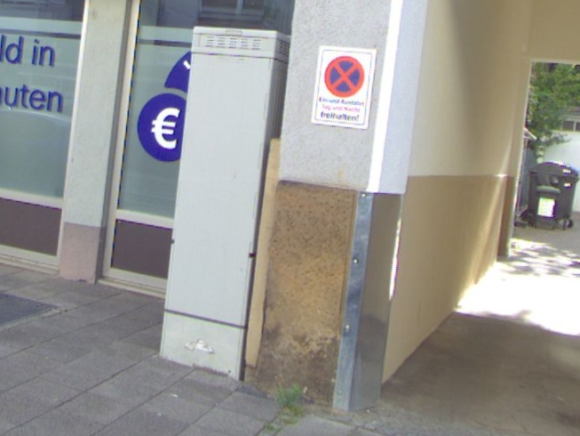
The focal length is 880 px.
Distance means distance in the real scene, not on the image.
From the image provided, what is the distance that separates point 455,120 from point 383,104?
2.54m

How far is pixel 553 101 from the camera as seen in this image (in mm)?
28406

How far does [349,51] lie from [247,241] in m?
1.15

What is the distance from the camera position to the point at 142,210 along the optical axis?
6.81m

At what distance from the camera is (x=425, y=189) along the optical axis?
6.05m

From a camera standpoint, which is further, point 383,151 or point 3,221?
point 3,221

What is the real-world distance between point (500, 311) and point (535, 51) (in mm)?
6528

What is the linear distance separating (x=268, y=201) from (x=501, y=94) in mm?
6485

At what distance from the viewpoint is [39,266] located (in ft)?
23.0

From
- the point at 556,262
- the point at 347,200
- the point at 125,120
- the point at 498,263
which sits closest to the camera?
the point at 347,200

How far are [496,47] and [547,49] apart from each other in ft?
17.1

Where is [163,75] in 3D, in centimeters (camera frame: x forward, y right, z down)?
(665, -97, -105)

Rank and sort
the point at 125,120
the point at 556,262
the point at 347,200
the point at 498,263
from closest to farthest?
1. the point at 347,200
2. the point at 125,120
3. the point at 498,263
4. the point at 556,262

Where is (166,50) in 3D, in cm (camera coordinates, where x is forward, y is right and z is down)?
(666, -95, -124)

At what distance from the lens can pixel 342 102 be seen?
4756 mm

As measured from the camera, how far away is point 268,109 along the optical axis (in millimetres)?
4892

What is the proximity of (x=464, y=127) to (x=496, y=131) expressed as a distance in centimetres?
306

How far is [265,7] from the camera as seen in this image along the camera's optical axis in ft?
28.0

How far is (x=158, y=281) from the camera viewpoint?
668 cm

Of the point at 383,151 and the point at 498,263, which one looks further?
the point at 498,263

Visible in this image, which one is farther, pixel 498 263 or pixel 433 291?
pixel 498 263

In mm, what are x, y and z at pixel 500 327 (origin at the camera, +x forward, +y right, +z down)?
(8183, 1753, 885)

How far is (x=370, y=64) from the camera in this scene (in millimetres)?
4713
